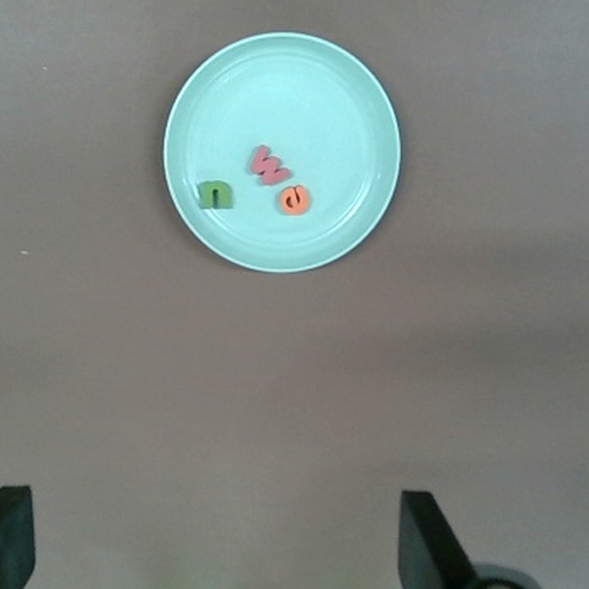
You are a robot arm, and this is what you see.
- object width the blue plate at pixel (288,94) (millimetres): 197
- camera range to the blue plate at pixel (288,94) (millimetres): 527
